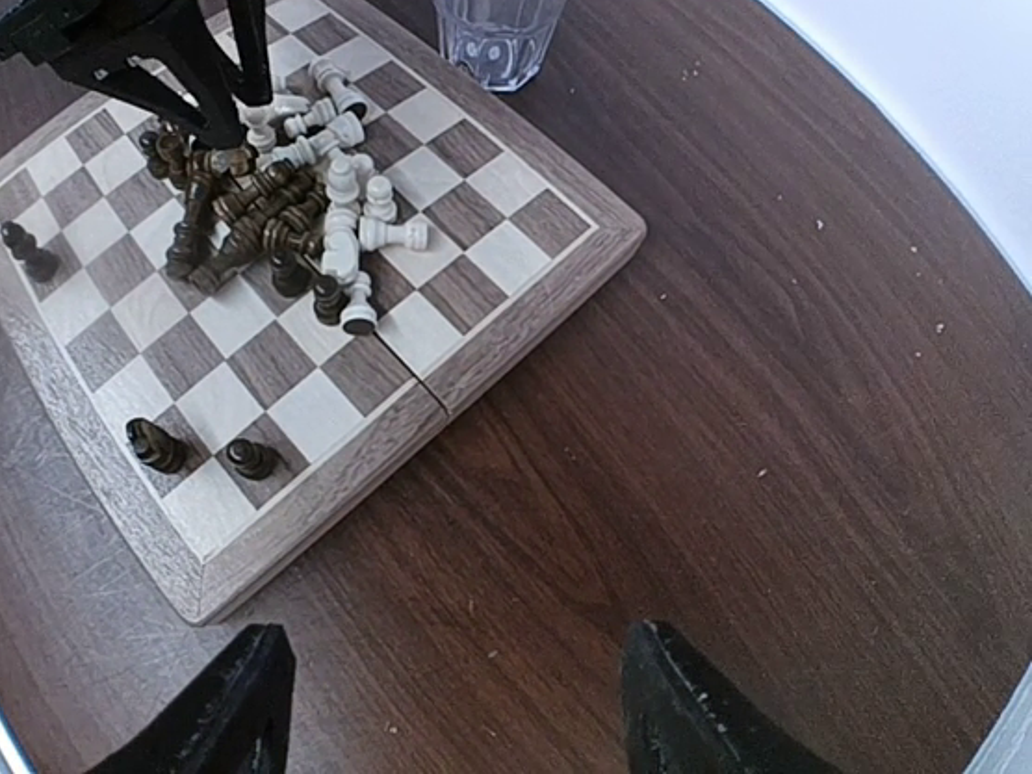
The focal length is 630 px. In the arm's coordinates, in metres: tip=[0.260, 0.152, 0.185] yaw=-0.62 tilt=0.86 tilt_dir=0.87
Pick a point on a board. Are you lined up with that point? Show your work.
Board: at (117, 342)
Spot straight below the gripper: (422, 624)
Offset right in the image ≈ -0.144 m
Offset up in the image ≈ 0.117 m
Image right, in the arm's axes = (cos(yaw), sin(yaw)) = (cos(-0.62), sin(-0.62)) = (0.814, -0.581)
Image up, in the arm's axes = (-sin(yaw), cos(yaw)) = (0.581, 0.814)
Move = offset right × image right + offset up × image up = -0.144 × (0.814, -0.581) + 0.117 × (0.581, 0.814) = (-0.049, 0.179) m
Goal = tip + move = (0.260, 0.152) + (-0.049, 0.179) = (0.211, 0.331) m
Length of the move = √((-0.049)² + 0.179²) = 0.186 m
Lined up (within 0.02 m)? 0.186 ≥ 0.02, so no
